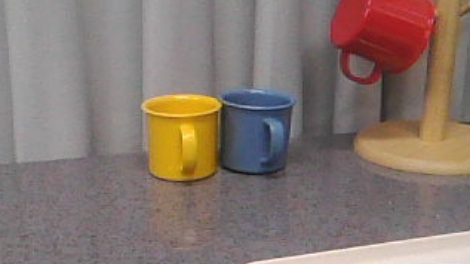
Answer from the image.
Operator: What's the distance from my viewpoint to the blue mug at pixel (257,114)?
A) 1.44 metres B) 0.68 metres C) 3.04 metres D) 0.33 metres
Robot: B)
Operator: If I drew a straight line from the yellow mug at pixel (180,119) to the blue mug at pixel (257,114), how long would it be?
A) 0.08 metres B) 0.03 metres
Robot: A)
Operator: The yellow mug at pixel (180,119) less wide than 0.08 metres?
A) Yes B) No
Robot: A)
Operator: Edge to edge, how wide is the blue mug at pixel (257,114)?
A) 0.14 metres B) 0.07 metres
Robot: B)
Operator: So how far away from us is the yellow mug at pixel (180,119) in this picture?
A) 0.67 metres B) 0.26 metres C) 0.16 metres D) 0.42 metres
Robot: A)
